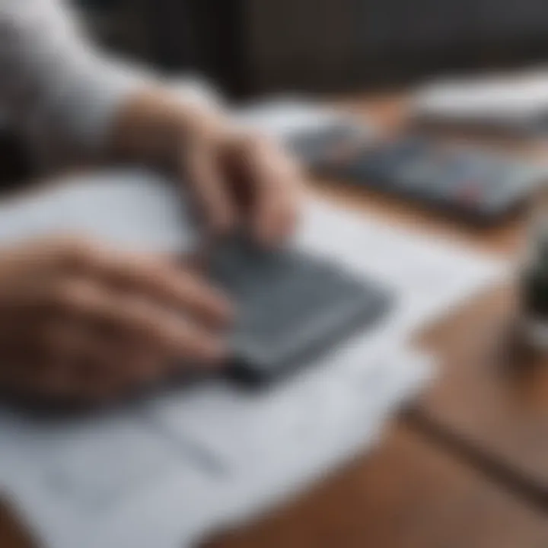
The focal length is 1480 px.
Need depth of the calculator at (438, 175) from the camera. 107.2 cm
